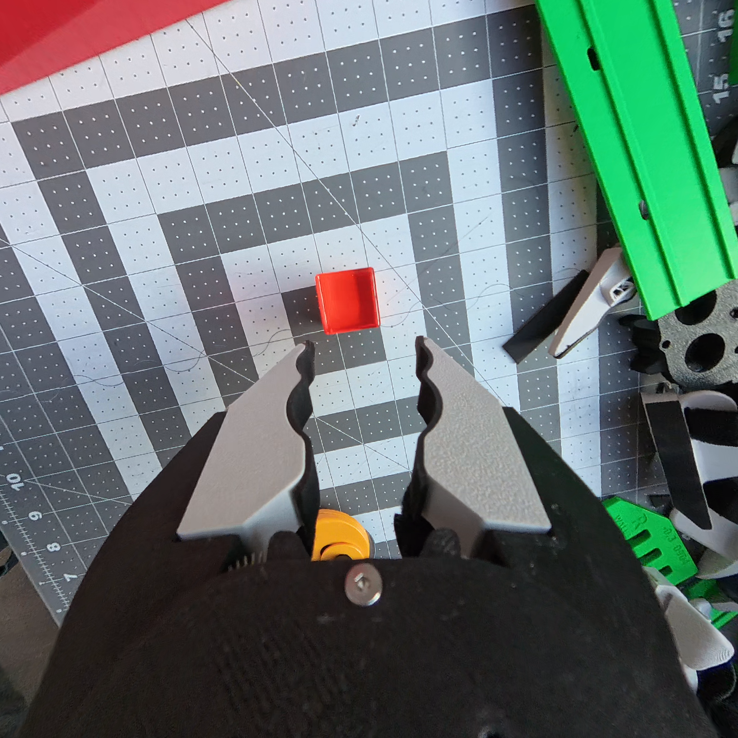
Prompt: which of the spot at column 437, row 339 and the spot at column 549, row 717 does the camera see from farther away
Options: the spot at column 549, row 717 | the spot at column 437, row 339
Response: the spot at column 437, row 339

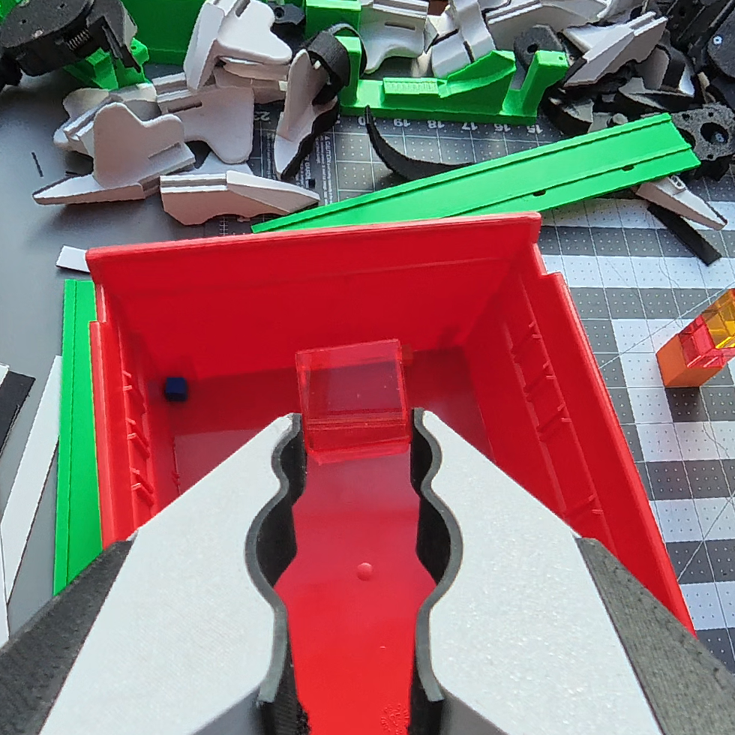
Prompt: which of the spot at column 464, row 505 and the spot at column 337, row 709 does the camera see from farther away
Options: the spot at column 337, row 709 | the spot at column 464, row 505
Response: the spot at column 337, row 709

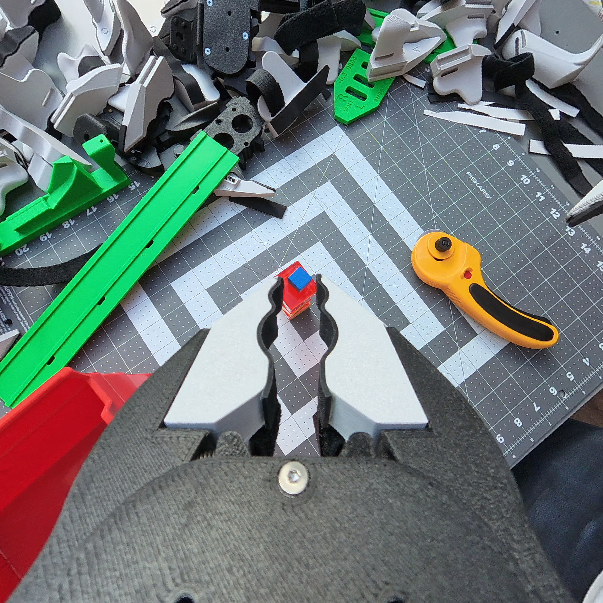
Prompt: which of the spot at column 175, row 159 and the spot at column 562, row 7 does the camera see from farther away
Options: the spot at column 175, row 159 | the spot at column 562, row 7
Response: the spot at column 562, row 7

